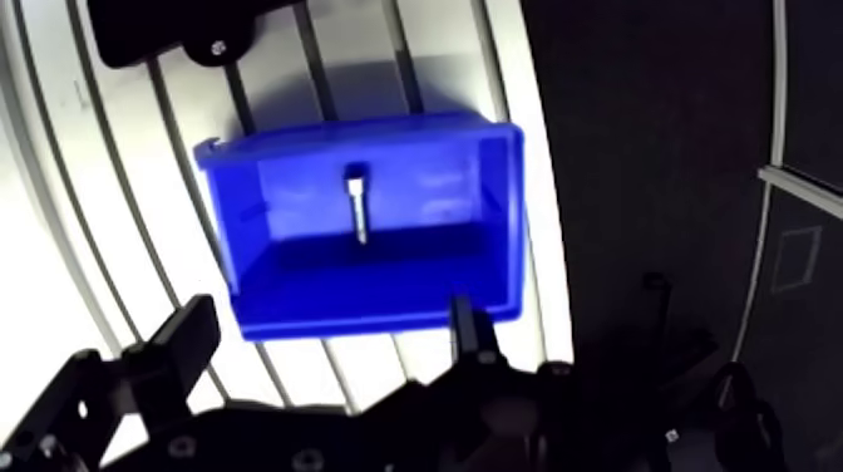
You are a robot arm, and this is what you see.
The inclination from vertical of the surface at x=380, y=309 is 7°.
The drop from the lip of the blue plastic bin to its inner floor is 72 millimetres.
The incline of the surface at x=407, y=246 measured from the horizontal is 37°.
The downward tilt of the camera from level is 68°.
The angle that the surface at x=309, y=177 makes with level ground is 2°.
